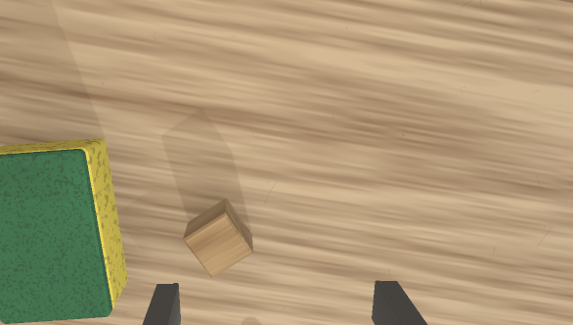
What's the distance to the sponge @ (48, 229) from the camera position?
Answer:
17.1 centimetres.
How far is the cube @ (218, 238) from where the picture was taken?
Answer:
19.2 centimetres.
depth of the spot at (474, 159) relative to the spot at (3, 32), how much more
Answer:
4.6 centimetres.
At what distance from the camera does the spot at (126, 146) appear?
Answer:
20.2 centimetres.
At what distance from the camera does the spot at (312, 36) appear?
Answer:
20.1 centimetres.
Find the distance between the spot at (502, 40) and the camera.
Answer:
21.4 centimetres.
distance camera the spot at (195, 248)
Answer:
19.2 centimetres.
